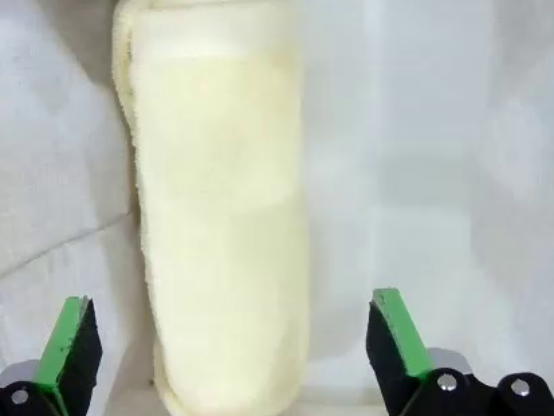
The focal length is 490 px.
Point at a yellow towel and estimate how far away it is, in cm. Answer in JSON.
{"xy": [207, 67], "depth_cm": 17.6}
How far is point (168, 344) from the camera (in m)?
0.224
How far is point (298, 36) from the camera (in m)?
0.226
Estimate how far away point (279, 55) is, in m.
0.185
